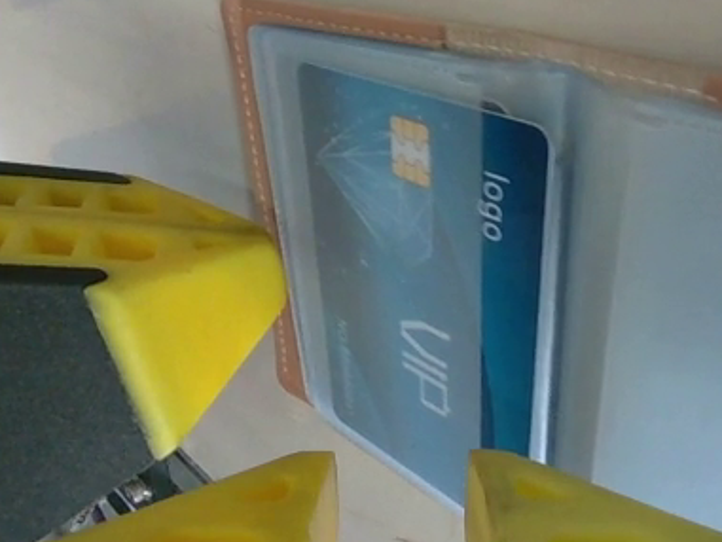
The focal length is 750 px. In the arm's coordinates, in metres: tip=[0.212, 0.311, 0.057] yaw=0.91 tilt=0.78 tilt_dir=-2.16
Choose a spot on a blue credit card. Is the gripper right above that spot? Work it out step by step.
Blue credit card: pixel (415, 258)
Spot straight below the gripper: (552, 366)
Error right in the image ~ -0.028 m
Error up in the image ~ 0.007 m
Image right, in the arm's axes = (cos(yaw), sin(yaw)) = (cos(0.91), sin(0.91)) = (0.614, 0.790)
Image up, in the arm's axes = (-sin(yaw), cos(yaw)) = (-0.790, 0.614)
Move = error right * image right + error up * image up = -0.028 * (0.614, 0.790) + 0.007 * (-0.790, 0.614) = (-0.023, -0.018) m
Target = tip + move = (0.212, 0.311) + (-0.023, -0.018) = (0.189, 0.293) m
Distance to move = sqrt((-0.023)**2 + (-0.018)**2) = 0.029 m
Lined up (within 0.02 m)? 0.029 >= 0.02, so no
